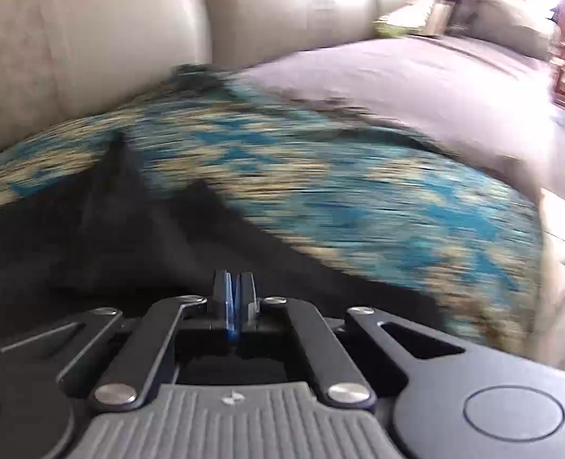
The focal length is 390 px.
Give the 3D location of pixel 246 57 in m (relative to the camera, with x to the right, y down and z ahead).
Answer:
(-0.061, -0.309, 0.673)

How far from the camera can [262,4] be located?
669mm

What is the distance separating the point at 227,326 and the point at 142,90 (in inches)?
20.09

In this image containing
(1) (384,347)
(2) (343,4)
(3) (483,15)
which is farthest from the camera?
(3) (483,15)

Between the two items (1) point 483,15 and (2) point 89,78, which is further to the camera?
(1) point 483,15

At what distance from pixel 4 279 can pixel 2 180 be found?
0.161 meters

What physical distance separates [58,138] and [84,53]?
14.0 centimetres

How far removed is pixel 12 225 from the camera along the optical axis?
8.27 inches

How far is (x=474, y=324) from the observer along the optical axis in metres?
0.230

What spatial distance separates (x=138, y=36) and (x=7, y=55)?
0.197 metres

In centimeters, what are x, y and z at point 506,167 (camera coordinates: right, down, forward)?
(29.1, -7.0, 45.2)

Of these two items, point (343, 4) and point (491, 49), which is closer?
point (343, 4)

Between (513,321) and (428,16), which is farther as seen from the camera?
(428,16)

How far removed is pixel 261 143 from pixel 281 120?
0.234ft

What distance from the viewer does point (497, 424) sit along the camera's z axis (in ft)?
0.163

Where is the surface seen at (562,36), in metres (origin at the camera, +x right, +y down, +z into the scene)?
(1.539, -0.940, 1.546)

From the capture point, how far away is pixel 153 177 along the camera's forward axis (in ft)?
1.015

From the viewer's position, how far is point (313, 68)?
0.658 metres

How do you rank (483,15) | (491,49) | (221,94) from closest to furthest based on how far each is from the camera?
1. (221,94)
2. (491,49)
3. (483,15)

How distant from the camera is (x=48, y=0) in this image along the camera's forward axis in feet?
1.210

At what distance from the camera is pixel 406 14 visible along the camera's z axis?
1126 millimetres

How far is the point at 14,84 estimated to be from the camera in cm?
36.5

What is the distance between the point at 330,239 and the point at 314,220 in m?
0.023
